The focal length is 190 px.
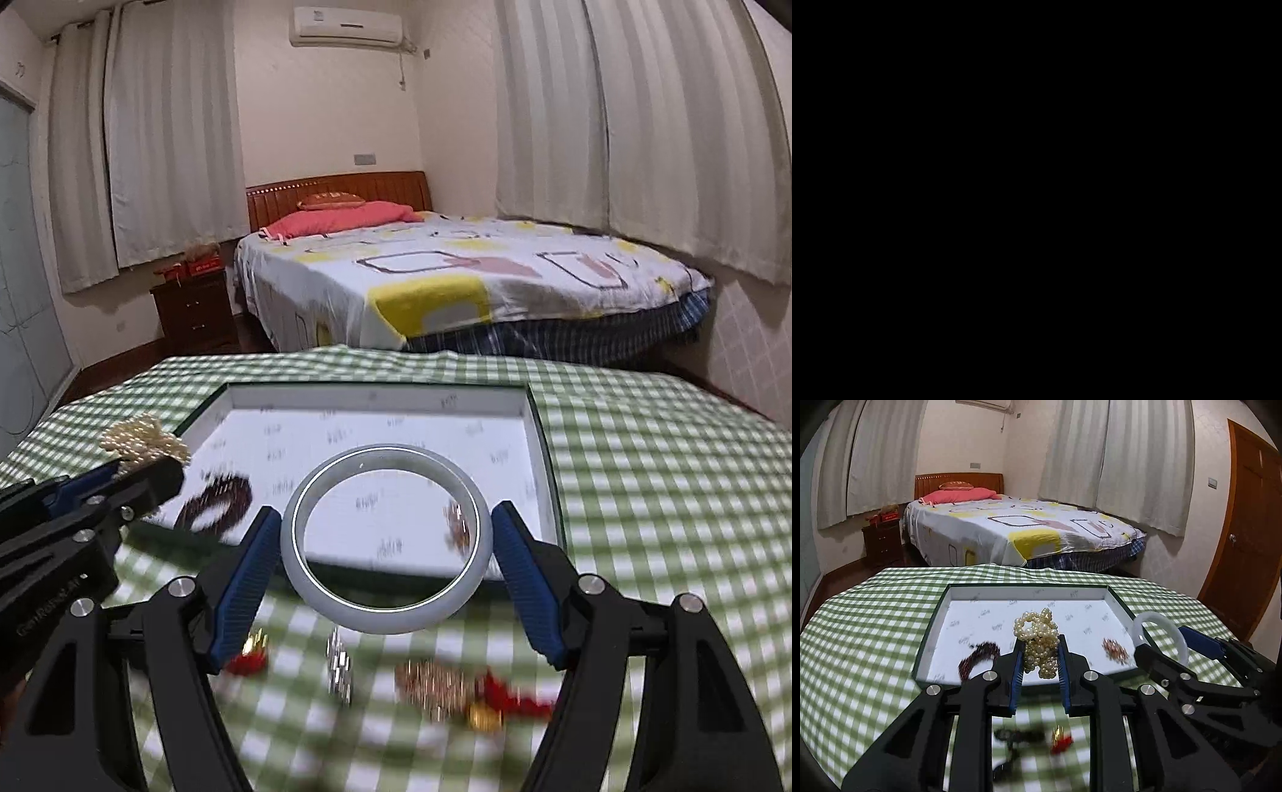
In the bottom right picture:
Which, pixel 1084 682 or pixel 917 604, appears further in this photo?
pixel 917 604

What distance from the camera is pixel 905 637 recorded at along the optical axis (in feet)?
0.783

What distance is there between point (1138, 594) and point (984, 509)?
1.058 m

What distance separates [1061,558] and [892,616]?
1.902 feet

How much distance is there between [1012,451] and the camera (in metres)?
2.191

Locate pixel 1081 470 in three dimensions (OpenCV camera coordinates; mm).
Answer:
(420, -1284, 1557)

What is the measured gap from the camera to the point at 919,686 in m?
0.160

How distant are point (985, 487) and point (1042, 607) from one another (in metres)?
2.700

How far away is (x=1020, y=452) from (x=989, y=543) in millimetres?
2453

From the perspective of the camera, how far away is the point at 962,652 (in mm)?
239

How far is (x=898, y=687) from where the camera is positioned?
0.165 m

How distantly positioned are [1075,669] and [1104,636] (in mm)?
236

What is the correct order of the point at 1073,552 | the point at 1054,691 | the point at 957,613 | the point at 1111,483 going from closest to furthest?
1. the point at 1054,691
2. the point at 957,613
3. the point at 1073,552
4. the point at 1111,483

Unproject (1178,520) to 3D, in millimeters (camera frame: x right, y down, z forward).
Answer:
(1148, -629, 1137)

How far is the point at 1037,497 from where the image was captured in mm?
2224

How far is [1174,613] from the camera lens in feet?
1.291

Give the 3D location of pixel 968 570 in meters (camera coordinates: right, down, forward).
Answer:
(-0.190, -0.068, 0.459)

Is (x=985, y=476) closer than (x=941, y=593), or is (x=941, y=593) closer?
(x=941, y=593)

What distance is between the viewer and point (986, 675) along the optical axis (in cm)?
7.7

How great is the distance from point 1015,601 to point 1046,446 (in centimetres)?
243.1

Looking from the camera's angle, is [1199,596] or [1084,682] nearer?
[1084,682]

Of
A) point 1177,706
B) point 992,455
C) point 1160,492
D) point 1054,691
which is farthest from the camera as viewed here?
point 992,455

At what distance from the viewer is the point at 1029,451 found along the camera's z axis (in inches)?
79.14
